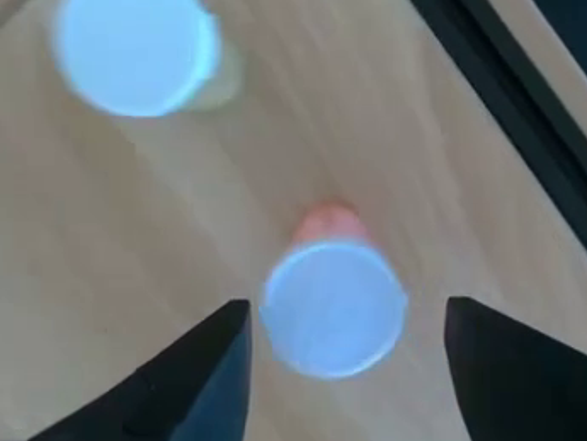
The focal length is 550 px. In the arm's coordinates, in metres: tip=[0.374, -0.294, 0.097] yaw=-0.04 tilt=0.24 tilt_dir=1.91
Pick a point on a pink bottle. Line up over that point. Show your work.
Pink bottle: pixel (334, 303)
Spot straight below the gripper: (350, 326)
Gap right in the picture ≈ -0.003 m
Gap up in the picture ≈ 0.007 m
Picture right, in the arm's axes = (cos(yaw), sin(yaw)) = (cos(-0.04), sin(-0.04)) = (0.999, -0.040)
Picture up, in the arm's axes = (-sin(yaw), cos(yaw)) = (0.040, 0.999)
Move = gap right × picture right + gap up × picture up = -0.003 × (0.999, -0.040) + 0.007 × (0.040, 0.999) = (-0.003, 0.007) m
Target = tip + move = (0.374, -0.294) + (-0.003, 0.007) = (0.371, -0.287) m
Distance to move = √((-0.003)² + 0.007²) = 0.008 m
Lined up to begin with (within 0.02 m)? 0.008 < 0.02, so yes
